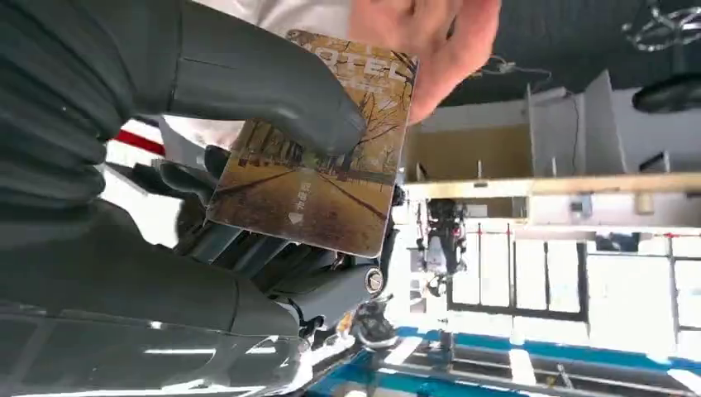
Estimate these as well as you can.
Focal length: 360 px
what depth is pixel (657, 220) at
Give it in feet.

approximately 7.7 ft

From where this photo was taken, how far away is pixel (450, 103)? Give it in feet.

approximately 9.8 ft

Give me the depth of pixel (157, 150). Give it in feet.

approximately 4.7 ft

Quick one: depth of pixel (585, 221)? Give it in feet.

approximately 8.2 ft

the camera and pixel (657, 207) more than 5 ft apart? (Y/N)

Y

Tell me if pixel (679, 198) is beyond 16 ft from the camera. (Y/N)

N

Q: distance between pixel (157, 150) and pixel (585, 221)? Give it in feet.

approximately 8.7 ft

